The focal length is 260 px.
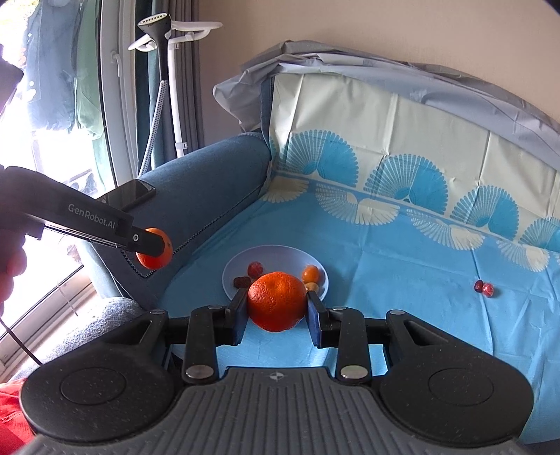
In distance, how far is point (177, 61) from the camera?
767mm

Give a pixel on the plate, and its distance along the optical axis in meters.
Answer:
[277,253], 0.546 meters

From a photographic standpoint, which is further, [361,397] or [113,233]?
[113,233]

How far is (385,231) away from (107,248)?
2.076 feet

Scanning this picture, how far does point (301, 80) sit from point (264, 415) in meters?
0.865

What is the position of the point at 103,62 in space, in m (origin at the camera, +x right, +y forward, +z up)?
(-0.764, 0.758, 0.750)

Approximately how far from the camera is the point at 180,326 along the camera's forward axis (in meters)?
0.089

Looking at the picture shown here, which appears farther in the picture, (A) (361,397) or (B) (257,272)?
(B) (257,272)

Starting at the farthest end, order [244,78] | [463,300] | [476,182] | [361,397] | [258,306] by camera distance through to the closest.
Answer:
[244,78], [476,182], [463,300], [258,306], [361,397]

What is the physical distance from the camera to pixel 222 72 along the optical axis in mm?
970

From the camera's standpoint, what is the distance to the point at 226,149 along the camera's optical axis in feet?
2.309

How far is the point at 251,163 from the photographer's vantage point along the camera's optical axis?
746 mm

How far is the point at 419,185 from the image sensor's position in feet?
2.298

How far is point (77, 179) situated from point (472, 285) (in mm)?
2626

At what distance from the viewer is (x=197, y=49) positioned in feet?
3.023

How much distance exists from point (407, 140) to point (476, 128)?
23.7cm

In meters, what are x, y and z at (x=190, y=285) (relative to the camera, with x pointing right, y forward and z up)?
(-0.165, 0.466, -0.095)

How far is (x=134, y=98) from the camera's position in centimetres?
86.4

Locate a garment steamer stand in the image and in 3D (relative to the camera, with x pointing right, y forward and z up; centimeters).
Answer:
[168,70], at (-38.7, 73.0, 57.8)
